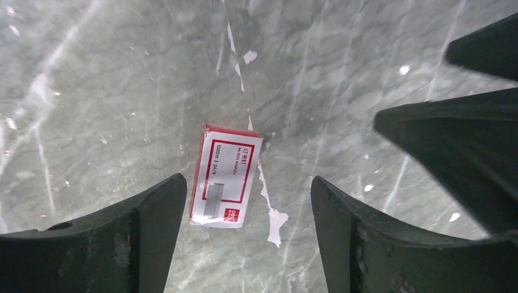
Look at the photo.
Please tell me the depth of the small red staple box near (225, 176) as seen from the camera. In cm, please. Roughly is fine.
Answer:
17 centimetres.
Does the end effector have to travel left to line up with the small red staple box near (225, 176)? Reply YES or NO.
Answer:
YES.
